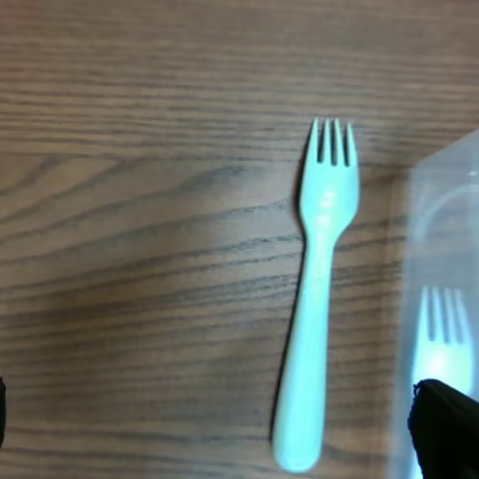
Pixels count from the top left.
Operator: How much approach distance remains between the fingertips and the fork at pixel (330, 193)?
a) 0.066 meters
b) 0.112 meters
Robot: b
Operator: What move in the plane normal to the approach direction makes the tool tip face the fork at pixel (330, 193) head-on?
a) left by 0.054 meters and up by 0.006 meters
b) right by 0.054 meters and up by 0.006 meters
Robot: b
